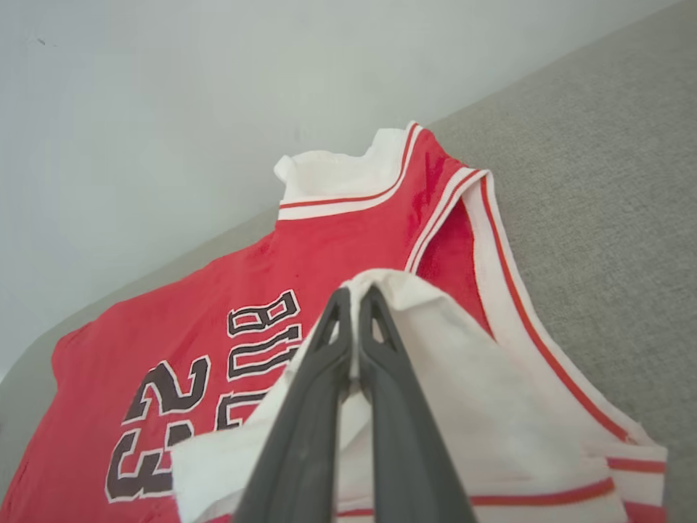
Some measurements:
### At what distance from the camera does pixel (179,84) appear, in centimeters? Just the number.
44.9

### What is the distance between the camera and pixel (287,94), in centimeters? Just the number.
45.2

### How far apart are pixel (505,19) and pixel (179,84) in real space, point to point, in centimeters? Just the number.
37.7

